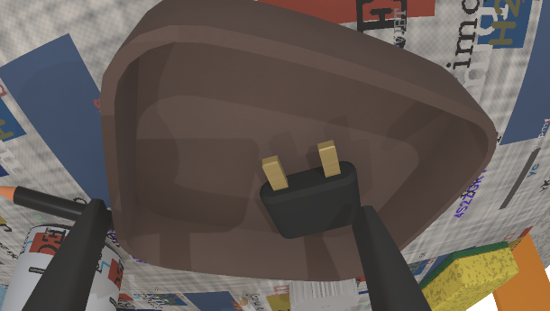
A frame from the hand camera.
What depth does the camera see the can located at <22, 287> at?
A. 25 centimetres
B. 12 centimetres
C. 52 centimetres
B. 12 centimetres
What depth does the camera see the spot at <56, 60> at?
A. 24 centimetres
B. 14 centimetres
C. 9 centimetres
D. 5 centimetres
C. 9 centimetres
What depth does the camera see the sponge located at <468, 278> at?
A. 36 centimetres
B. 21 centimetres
B. 21 centimetres
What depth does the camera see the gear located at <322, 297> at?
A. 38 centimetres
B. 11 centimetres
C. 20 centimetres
C. 20 centimetres
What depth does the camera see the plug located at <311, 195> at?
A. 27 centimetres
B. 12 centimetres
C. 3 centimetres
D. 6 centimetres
B. 12 centimetres
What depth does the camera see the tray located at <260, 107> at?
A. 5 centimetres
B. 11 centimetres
B. 11 centimetres
